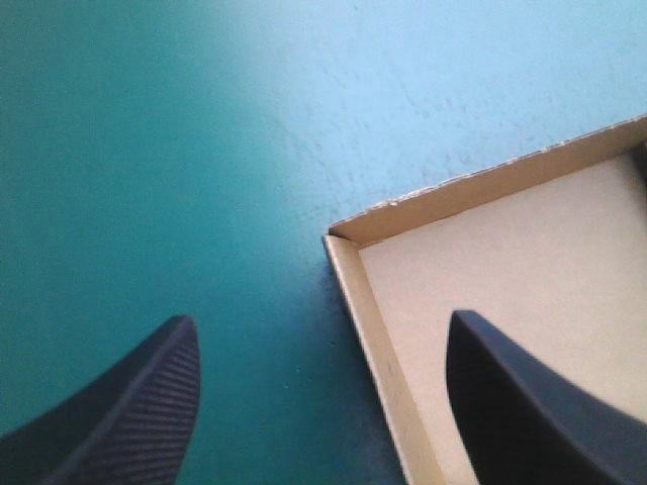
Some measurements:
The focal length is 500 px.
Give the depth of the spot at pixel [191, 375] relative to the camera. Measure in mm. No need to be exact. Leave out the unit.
111
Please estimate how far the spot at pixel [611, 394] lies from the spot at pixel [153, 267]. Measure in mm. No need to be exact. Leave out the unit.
310
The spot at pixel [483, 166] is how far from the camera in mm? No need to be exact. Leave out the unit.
342
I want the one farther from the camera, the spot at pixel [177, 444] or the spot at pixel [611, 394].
spot at pixel [611, 394]
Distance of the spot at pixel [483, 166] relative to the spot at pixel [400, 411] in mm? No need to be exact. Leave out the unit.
173
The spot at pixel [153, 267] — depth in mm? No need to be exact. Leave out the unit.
342
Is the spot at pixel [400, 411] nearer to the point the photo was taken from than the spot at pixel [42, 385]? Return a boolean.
true
